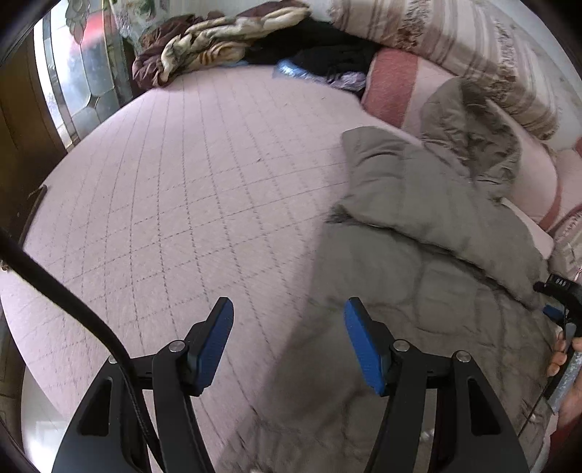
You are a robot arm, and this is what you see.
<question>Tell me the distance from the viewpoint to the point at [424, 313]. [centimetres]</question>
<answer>I'd estimate 16.4 centimetres.</answer>
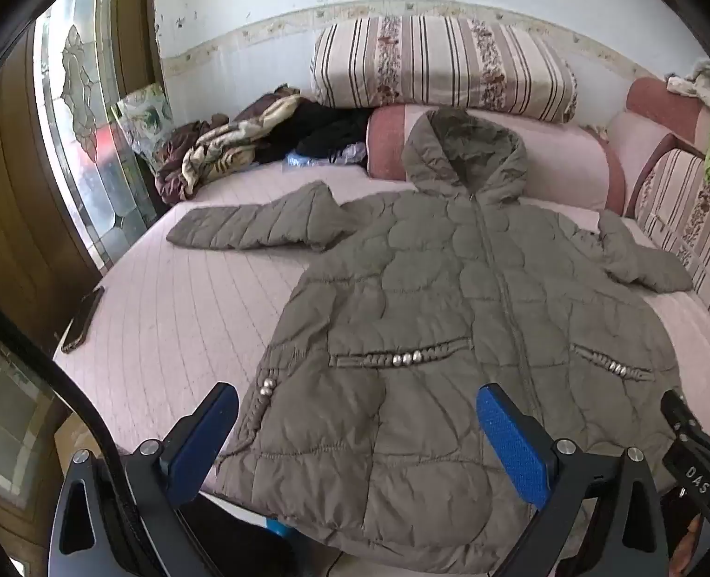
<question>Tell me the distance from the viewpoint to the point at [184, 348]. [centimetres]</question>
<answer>I'd estimate 32.6 centimetres.</answer>
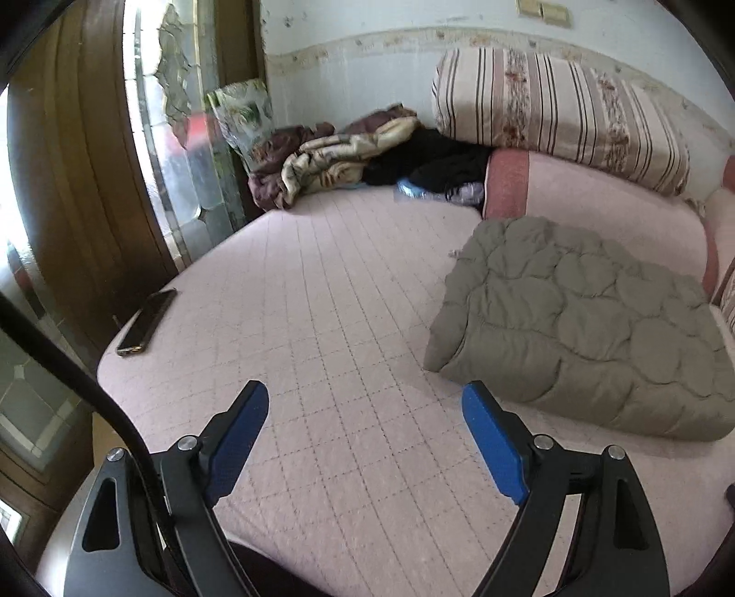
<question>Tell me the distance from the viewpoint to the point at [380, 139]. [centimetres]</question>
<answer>I'd estimate 68.9 centimetres.</answer>
